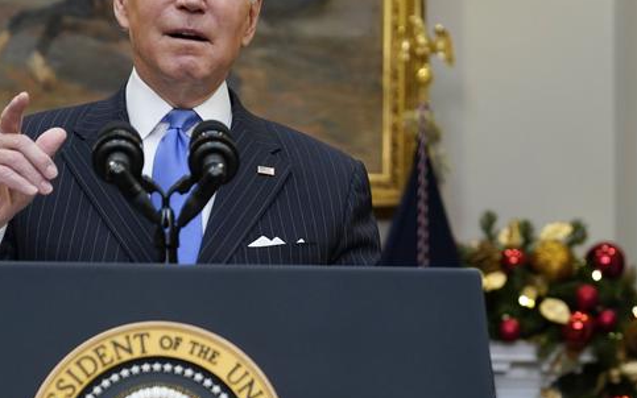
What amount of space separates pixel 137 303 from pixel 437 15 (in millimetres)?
5624

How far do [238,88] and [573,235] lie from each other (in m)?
1.54

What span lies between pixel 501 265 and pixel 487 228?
0.79 ft

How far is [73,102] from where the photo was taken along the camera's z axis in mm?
6733

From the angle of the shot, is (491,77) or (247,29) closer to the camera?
(247,29)

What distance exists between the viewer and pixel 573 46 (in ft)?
22.8

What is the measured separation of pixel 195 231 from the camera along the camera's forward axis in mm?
2146

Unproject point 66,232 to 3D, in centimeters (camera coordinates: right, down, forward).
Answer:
(-32, 4, 212)

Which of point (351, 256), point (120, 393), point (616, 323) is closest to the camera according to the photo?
point (120, 393)

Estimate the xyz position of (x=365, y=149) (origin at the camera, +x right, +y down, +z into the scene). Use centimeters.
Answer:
(20, -20, 697)

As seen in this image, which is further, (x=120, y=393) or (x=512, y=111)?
(x=512, y=111)

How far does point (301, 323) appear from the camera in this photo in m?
1.66

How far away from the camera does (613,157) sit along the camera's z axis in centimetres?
682

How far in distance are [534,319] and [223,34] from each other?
4.15 m

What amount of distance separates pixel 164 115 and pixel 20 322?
74 cm

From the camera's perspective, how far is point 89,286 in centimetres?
163

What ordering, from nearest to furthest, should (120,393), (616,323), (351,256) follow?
(120,393)
(351,256)
(616,323)

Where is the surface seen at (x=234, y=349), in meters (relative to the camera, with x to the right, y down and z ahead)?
(-0.08, 0.14, 1.61)

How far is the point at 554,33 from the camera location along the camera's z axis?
22.9ft

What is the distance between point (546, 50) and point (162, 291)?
5.52 meters

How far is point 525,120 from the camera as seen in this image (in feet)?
22.9

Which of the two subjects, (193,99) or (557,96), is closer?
(193,99)

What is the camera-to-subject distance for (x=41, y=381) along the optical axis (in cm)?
160
